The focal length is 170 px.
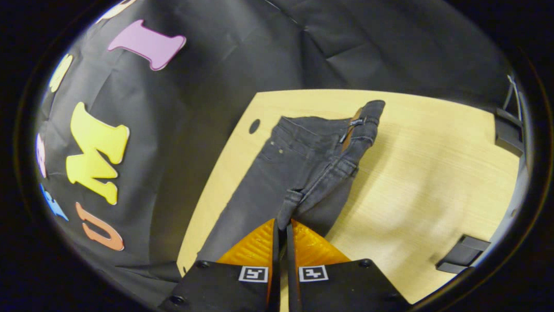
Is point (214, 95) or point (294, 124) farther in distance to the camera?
point (214, 95)

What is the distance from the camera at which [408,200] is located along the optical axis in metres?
0.144

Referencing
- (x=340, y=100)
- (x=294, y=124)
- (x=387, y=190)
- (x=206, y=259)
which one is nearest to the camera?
(x=387, y=190)

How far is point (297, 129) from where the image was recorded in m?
0.320

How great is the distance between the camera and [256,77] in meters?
0.582

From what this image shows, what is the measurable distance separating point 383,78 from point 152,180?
1129 millimetres

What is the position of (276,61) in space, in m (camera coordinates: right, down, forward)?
(-0.006, -0.421, 0.557)

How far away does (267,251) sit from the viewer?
0.275 feet

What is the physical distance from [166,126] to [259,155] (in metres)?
0.342

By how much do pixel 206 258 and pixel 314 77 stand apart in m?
0.911

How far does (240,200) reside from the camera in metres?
0.376

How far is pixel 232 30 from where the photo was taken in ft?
1.406

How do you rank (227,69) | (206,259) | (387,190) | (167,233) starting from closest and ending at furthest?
(387,190), (206,259), (227,69), (167,233)

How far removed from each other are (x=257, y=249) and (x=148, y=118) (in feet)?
1.782

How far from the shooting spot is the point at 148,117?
1.304 feet

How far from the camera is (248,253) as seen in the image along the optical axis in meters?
0.081

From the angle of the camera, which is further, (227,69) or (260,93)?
(260,93)

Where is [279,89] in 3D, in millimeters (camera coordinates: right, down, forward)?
(8, -310, 630)

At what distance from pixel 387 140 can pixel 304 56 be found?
1.983 ft

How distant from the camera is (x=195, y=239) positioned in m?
0.519

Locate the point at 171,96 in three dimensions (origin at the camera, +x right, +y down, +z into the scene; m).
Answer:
(-0.344, -0.216, 0.423)

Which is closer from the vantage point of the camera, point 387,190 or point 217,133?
point 387,190

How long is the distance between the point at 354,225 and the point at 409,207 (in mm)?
77
